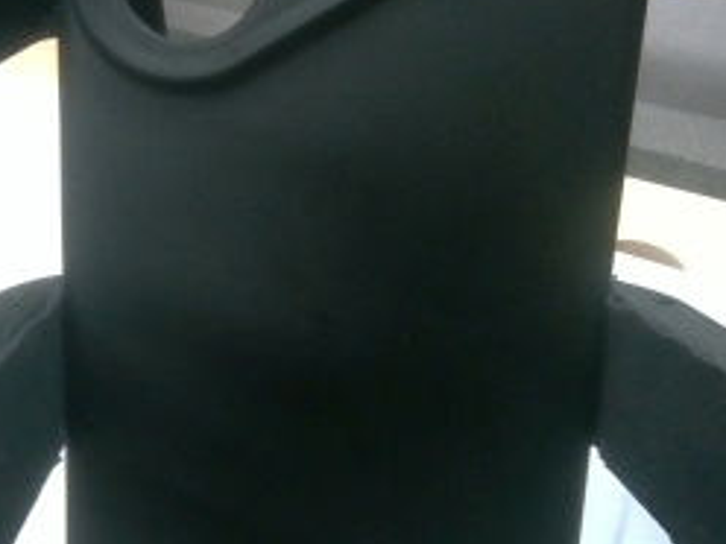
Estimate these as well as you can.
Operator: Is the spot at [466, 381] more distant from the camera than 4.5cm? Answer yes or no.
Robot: Yes
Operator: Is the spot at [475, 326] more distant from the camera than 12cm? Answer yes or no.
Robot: No
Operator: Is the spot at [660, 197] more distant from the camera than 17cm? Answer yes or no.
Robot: Yes
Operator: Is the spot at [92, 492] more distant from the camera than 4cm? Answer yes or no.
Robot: Yes
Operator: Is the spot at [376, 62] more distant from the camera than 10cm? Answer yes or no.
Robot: No
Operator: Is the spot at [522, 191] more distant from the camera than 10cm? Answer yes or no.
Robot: No
